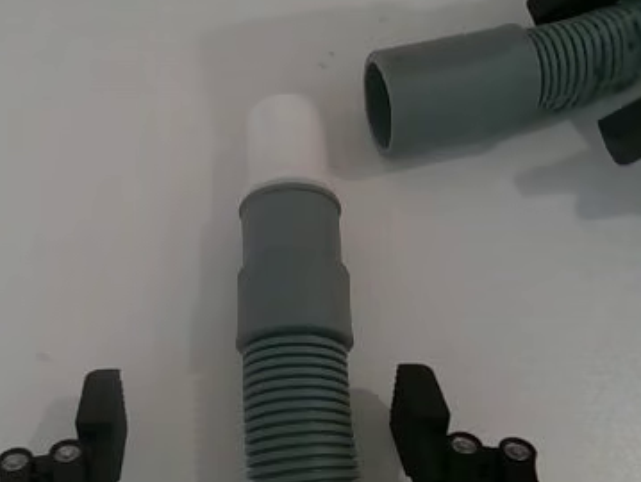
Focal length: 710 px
Q1. Which of these two is further from the camera: the plain-mouthed hose at (450, 75), pixel (234, 9)? Reply in plain English.
A1. Pixel (234, 9) is further.

Q2. At what distance from the camera does the white-tipped hose at (290, 291) appear? Reply in plain English.
A2. Depth: 0.126m.

Q3. For this photo, is pixel (452, 406) or pixel (283, 2) closer to the camera? Reply in plain English.
A3. Going with pixel (452, 406).

Q4. What distance separates pixel (225, 359) from the camera? Reply in plain English.
A4. The depth is 0.148m.

Q5. What's the camera's distance to pixel (482, 388)? Reply in plain English.
A5. Roughly 0.150m from the viewpoint.

Q6. How far away from the viewer does pixel (609, 165) sit? Reply in plain English.
A6. It's roughly 0.190m from the lens.

